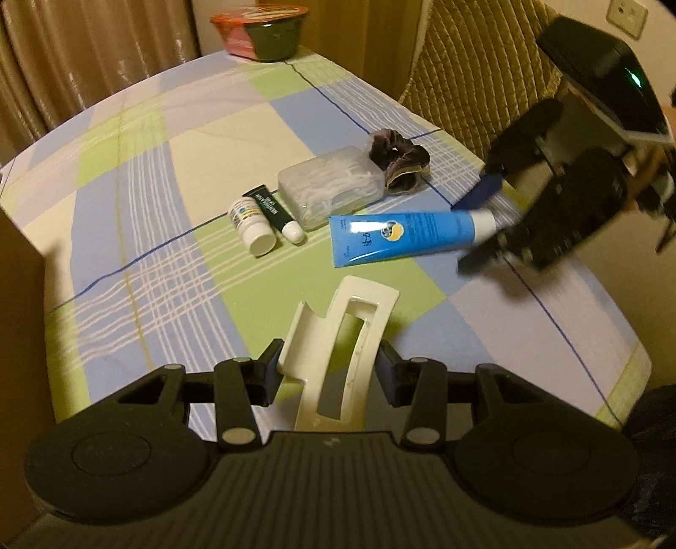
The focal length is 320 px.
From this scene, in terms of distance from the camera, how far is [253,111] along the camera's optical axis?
368mm

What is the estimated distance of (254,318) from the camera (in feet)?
0.73

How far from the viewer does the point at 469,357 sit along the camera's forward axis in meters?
0.21

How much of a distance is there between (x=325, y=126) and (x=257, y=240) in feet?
0.64

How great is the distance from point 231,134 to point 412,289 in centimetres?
27.5

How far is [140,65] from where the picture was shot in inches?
38.86

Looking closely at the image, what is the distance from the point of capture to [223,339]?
0.21 metres

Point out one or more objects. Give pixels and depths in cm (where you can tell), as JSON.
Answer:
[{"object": "counter", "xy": [190, 139], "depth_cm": 33.8}, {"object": "blue tube", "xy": [401, 236], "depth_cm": 24.1}, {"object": "cream clip", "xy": [338, 338]}]

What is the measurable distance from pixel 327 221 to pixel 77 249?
26.6 centimetres

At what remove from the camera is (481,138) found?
2.253 feet

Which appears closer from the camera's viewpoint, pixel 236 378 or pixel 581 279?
pixel 236 378

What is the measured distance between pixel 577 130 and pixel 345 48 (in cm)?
74.3

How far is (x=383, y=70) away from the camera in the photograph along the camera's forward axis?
2.675 feet

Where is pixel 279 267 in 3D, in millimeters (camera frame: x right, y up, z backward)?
(-41, 2, -246)

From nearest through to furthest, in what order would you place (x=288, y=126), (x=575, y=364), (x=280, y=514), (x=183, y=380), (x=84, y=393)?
(x=280, y=514) < (x=183, y=380) < (x=84, y=393) < (x=575, y=364) < (x=288, y=126)

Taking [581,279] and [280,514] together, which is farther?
[581,279]

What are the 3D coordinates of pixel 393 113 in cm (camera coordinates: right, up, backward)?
(8.1, 20.3, -37.0)

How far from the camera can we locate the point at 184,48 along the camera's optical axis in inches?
40.60
